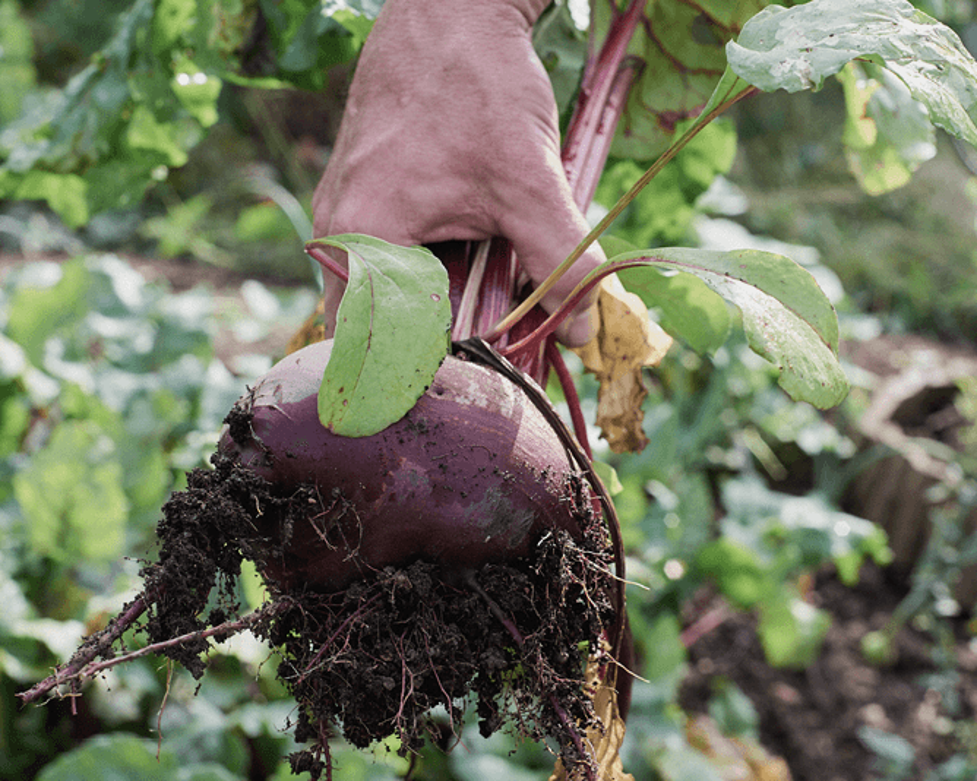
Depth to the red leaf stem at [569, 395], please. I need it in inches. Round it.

Estimated at 18 inches.

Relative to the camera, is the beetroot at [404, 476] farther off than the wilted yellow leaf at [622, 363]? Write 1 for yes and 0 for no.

0

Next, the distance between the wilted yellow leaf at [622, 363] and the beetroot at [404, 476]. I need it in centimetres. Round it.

Best guess: 12 centimetres.

